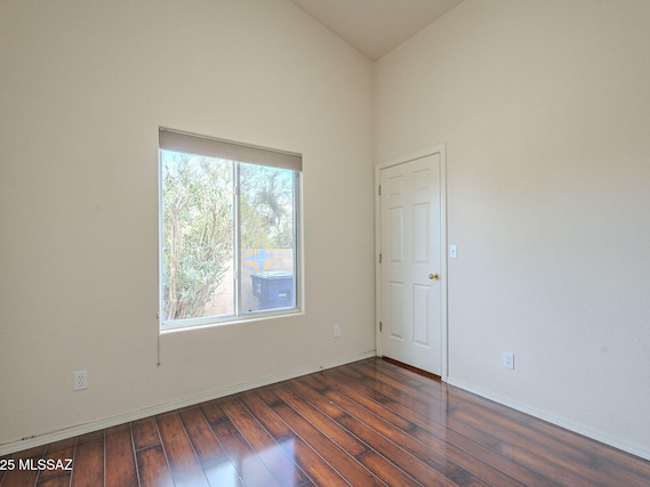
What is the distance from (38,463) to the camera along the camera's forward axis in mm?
1957

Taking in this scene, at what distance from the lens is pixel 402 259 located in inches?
135

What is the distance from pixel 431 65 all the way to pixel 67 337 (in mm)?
3670

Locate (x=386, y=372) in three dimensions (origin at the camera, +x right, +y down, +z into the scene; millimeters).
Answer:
(614, 1273, 3247)

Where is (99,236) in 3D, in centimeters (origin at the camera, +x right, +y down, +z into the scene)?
(-153, -5, 232)

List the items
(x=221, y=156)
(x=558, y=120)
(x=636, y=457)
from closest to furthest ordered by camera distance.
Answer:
(x=636, y=457), (x=558, y=120), (x=221, y=156)

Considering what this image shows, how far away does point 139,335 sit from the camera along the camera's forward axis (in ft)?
8.02

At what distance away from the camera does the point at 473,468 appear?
5.89ft

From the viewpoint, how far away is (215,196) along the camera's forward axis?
286cm

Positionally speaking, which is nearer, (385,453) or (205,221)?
(385,453)

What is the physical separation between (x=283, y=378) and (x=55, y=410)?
1621mm

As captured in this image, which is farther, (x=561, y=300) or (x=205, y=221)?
(x=205, y=221)

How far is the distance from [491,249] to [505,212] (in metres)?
0.31

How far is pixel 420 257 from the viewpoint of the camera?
3242mm

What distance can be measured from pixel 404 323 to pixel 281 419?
1604 millimetres

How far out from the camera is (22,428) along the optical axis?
82.6 inches

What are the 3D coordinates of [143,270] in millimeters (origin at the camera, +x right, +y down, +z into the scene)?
(-1311, 198, 2459)

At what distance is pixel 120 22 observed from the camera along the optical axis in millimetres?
2387

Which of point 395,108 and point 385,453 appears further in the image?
point 395,108

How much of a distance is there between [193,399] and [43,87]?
2380mm

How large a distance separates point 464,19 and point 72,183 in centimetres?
332

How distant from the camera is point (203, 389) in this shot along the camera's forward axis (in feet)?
8.83

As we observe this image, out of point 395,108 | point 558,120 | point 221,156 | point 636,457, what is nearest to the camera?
point 636,457
